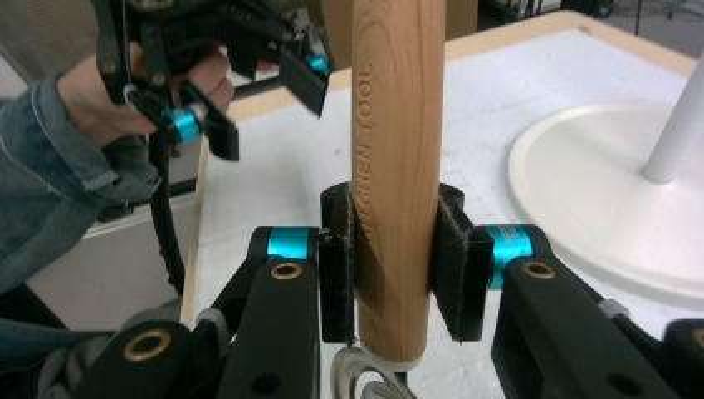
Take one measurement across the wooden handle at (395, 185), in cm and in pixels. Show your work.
Actual size ~ 2.1 cm
Endpoints: (352, 185), (437, 185)
Apparent size = 437 - 352 = 85 px
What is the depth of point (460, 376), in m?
0.203
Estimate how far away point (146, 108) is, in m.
0.181
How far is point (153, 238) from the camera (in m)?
1.278
